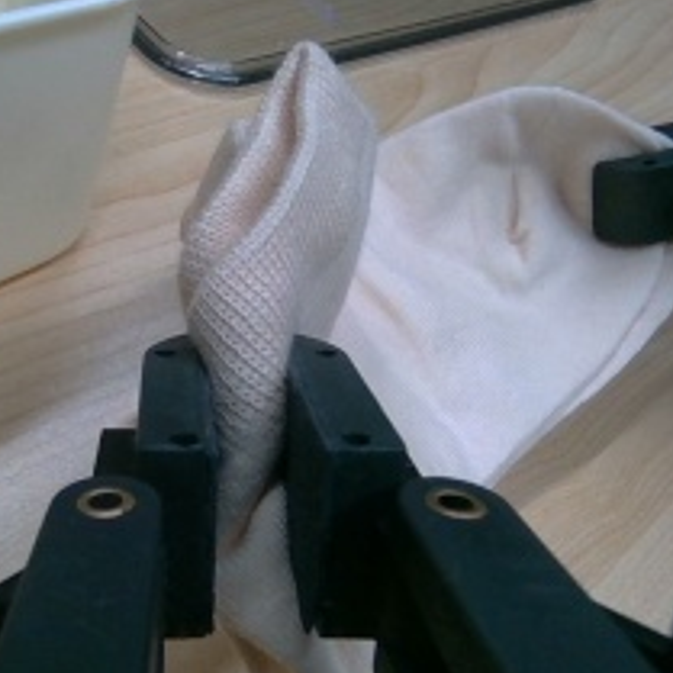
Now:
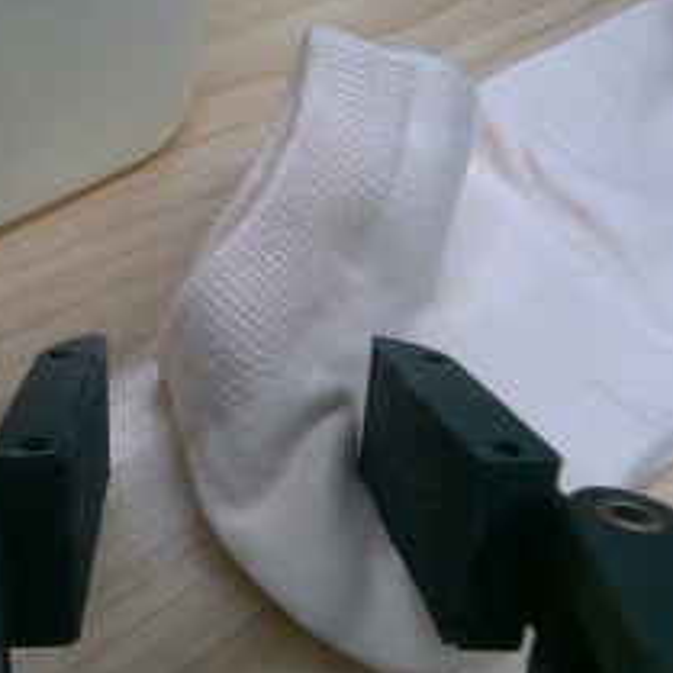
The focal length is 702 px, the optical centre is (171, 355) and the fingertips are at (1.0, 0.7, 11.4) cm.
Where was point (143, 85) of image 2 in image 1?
[55, 206]
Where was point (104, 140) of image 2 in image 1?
[23, 245]
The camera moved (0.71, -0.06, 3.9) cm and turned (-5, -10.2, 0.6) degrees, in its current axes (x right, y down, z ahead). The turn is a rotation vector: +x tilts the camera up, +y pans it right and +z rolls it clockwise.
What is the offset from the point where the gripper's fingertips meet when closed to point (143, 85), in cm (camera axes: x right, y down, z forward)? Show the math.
Same point in image 1: (55, 206)
Lens distortion: small
Without the rotation = (55, 206) rotated by (5, 10.2, -0.6) degrees = (178, 144)
Parallax in y = 144 - 85 = 59 px
Pixels from centre = 144 - 355 = -211 px
Depth = (focal length * move down - pixels from centre * move ahead) / parallax = (702 * (-0.06) - (-211) * 3.9) / 59 = (-42.12 - (-822.9)) / 59 = 780.78 / 59 = 13.2 cm
Right of the camera = (x - centre x) * depth / focal length = (143 - 171) * 13.2 / 702 = -0.5 cm
Down from the camera = (y - centre y) * depth / focal length = (85 - 355) * 13.2 / 702 = -5.1 cm
Offset = (right, down, depth) - fingertips = (-0.5, -5.1, 13.2) - (1.0, 0.7, 11.4) = (-1.5, -5.8, 1.8) cm
If I closed now, would that point be between the fingertips? no
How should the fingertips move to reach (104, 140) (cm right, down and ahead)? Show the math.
Same point in image 1: (23, 245)
Lens distortion: small
Without the rotation = (23, 245) rotated by (5, 10.2, -0.6) degrees = (147, 185)
Parallax in y = 185 - 140 = 45 px
Pixels from centre = 185 - 355 = -170 px
Depth = (focal length * move down - pixels from centre * move ahead) / parallax = (702 * (-0.06) - (-170) * 3.9) / 45 = (-42.12 - (-663)) / 45 = 620.88 / 45 = 13.8 cm
Right of the camera = (x - centre x) * depth / focal length = (104 - 171) * 13.8 / 702 = -1.3 cm
Down from the camera = (y - centre y) * depth / focal length = (140 - 355) * 13.8 / 702 = -4.2 cm
Offset = (right, down, depth) - fingertips = (-1.3, -4.2, 13.8) - (1.0, 0.7, 11.4) = (-2.3, -4.9, 2.4) cm
If I closed now, would that point be between the fingertips? no
